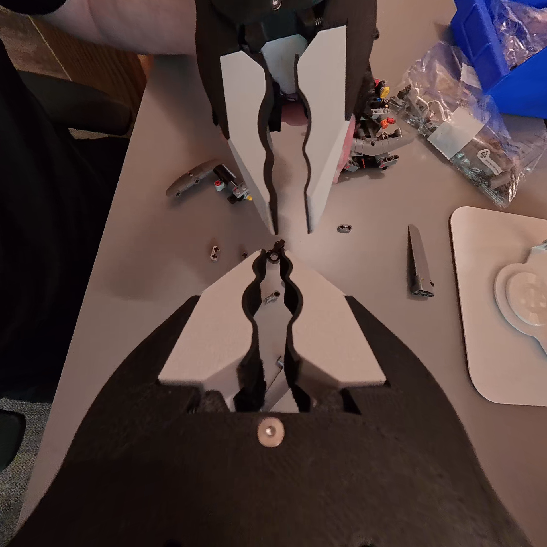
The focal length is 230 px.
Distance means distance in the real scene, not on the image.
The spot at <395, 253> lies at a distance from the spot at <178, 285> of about 24.1 cm.
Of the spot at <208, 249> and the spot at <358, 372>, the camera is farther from the spot at <208, 249>.
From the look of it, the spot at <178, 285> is 22.2 cm from the camera.
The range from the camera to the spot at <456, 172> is 31.0 cm.
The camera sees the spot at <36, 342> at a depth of 25.5 cm.
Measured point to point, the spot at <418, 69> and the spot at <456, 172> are 15.6 cm apart.
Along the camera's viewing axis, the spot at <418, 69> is 32.2 cm out.
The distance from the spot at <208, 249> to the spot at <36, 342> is 22.2 cm.
